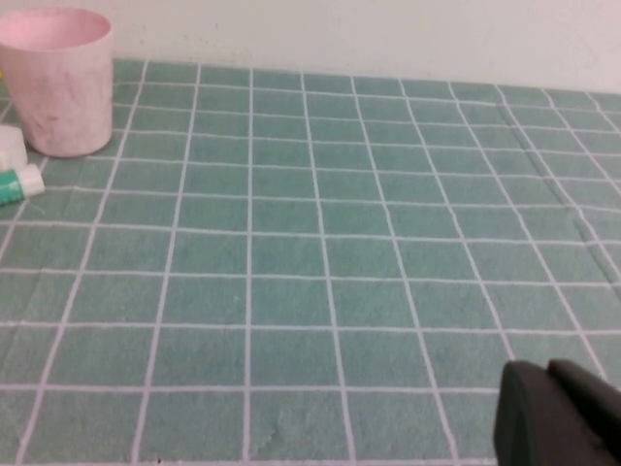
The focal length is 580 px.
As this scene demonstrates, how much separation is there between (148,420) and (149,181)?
0.632 feet

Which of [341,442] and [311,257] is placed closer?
[341,442]

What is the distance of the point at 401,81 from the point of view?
22.83 inches

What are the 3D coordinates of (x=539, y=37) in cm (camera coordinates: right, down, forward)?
(22.3, -19.2, 55.6)

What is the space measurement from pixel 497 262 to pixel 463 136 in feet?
0.51

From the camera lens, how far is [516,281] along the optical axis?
38.7 cm

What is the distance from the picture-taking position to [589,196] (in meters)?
0.47

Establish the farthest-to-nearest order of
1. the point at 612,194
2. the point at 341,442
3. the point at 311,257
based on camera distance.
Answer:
the point at 612,194
the point at 311,257
the point at 341,442

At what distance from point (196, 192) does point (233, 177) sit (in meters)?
0.03

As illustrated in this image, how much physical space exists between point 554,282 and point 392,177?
0.461ft

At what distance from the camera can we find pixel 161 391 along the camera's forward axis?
300 mm

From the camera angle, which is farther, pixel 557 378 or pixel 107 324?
pixel 107 324

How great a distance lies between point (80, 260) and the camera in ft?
1.18

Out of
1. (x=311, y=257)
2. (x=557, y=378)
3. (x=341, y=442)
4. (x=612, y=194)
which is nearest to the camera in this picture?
(x=557, y=378)

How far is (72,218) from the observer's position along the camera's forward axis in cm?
38.7

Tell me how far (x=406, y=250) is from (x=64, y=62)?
0.848 ft

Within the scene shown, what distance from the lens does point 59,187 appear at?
1.342ft

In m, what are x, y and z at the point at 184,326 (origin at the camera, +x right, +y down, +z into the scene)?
(-0.067, 0.048, 0.333)

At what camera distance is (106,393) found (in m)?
0.30

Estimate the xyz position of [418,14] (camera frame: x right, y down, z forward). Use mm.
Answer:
(105, -206, 534)

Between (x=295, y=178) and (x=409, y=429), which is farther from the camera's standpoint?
(x=295, y=178)

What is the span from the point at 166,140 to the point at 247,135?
2.57 inches

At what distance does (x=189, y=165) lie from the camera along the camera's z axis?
443mm
